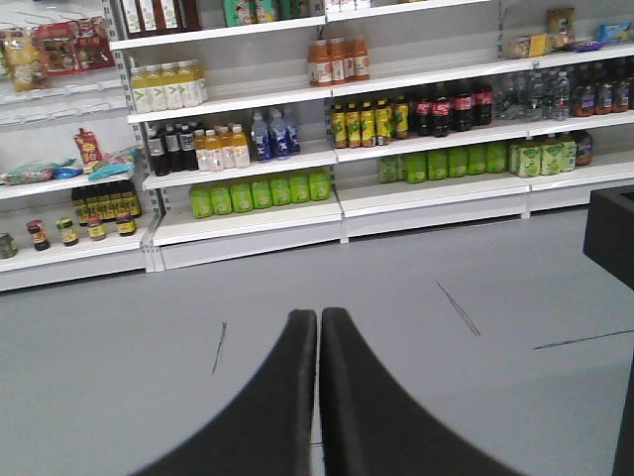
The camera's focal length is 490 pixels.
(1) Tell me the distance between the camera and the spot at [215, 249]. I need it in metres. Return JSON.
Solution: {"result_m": 2.25}
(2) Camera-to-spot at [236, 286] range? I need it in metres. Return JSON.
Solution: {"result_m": 2.05}
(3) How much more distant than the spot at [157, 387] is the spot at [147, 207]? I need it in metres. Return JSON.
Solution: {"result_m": 0.99}
